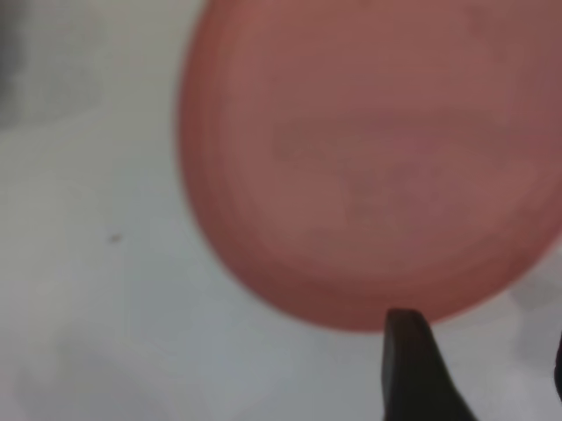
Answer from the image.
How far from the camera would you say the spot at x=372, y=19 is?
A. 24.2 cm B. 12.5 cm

A

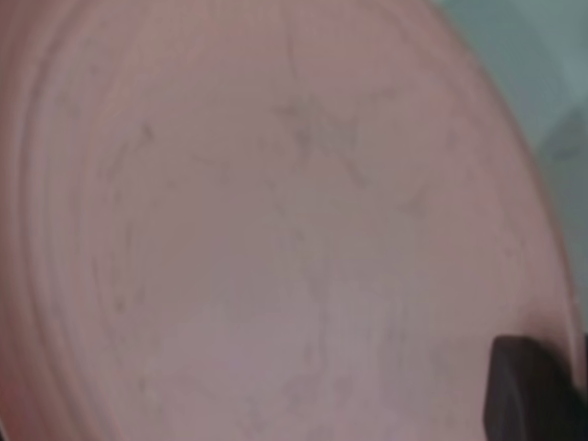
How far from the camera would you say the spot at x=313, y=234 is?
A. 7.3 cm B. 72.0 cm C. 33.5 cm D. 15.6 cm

D

